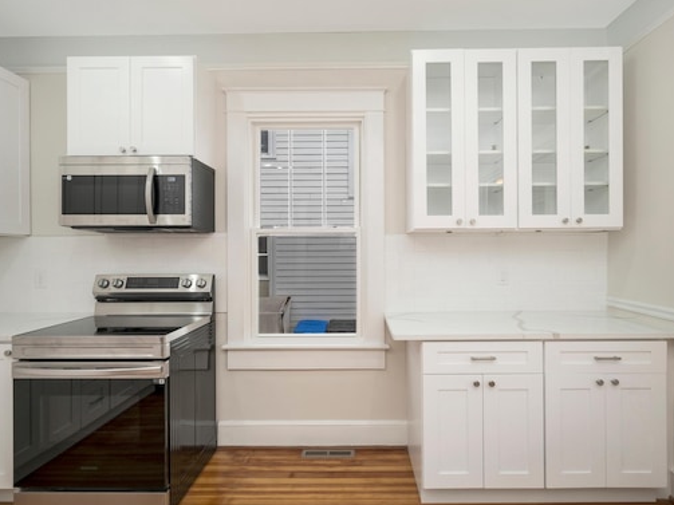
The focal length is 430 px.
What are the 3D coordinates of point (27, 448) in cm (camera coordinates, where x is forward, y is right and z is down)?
(212, -148, 94)

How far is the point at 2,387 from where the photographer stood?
2.28 metres

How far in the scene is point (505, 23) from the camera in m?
2.75

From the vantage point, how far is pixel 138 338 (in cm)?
209

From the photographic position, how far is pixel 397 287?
2860 millimetres

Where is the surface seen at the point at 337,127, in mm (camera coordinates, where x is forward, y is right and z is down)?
(2931, 4, -842)

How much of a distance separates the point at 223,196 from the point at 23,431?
1642 millimetres

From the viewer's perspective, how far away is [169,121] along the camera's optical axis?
2.55m

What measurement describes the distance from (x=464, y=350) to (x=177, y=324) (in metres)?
1.58

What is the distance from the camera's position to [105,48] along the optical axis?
293 cm

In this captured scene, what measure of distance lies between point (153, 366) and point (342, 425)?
4.41 feet

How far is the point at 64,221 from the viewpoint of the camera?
8.25 feet

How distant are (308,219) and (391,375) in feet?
3.91

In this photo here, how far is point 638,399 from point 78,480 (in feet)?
9.14

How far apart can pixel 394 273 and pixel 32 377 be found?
2.03 metres

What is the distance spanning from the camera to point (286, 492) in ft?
7.73

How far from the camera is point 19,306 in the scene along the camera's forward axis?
2.95m

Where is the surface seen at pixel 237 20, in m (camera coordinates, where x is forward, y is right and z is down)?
(2.74, -0.62, -1.45)

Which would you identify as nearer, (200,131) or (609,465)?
(609,465)

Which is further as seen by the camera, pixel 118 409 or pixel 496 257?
pixel 496 257

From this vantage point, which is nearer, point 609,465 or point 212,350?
point 609,465
